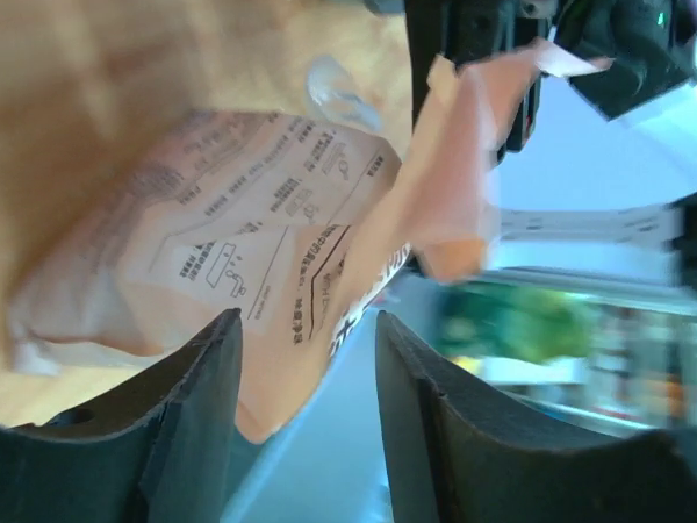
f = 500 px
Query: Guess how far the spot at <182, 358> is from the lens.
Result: 10.3 centimeters
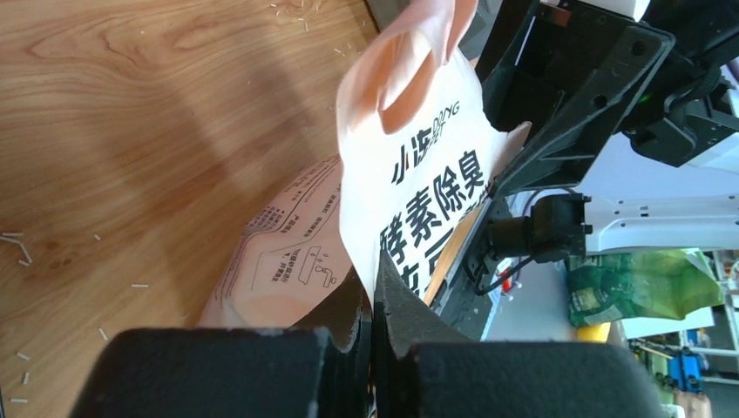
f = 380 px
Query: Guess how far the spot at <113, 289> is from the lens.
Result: 22.1 centimeters
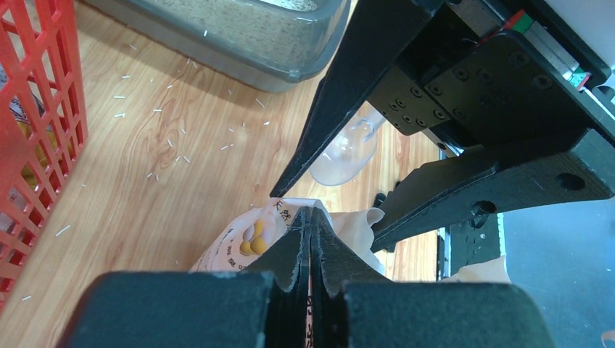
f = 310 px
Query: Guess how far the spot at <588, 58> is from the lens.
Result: 9.2 centimeters
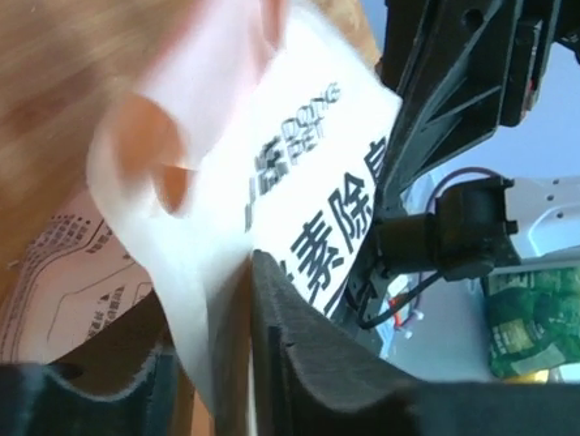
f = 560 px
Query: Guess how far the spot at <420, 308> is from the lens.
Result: 72.7 centimeters
